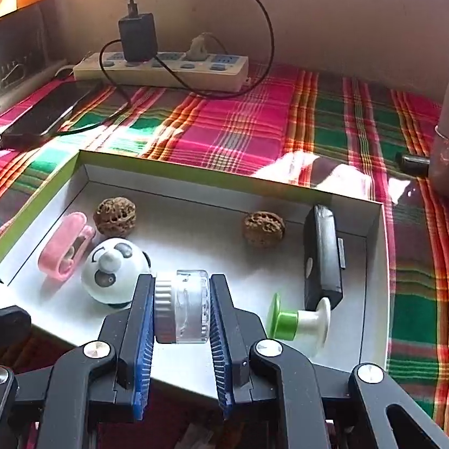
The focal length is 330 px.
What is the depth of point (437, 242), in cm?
20.7
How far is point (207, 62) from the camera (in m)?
0.424
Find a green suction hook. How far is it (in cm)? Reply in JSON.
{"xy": [293, 319], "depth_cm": 15.7}
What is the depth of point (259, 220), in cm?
21.1
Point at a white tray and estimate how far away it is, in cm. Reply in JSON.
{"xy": [377, 272], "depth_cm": 17.6}
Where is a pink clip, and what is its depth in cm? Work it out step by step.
Position in the image: (66, 248)
Opposite edges: (47, 277), (86, 216)
Apparent size = sqrt((86 - 47)**2 + (277 - 216)**2) = 72 px
Physical size ~ 4.9 cm
Depth = focal length * physical size / apparent size = 330 * 4.9 / 72 = 22.5 cm
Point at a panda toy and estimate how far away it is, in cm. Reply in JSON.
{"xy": [111, 272], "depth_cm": 19.7}
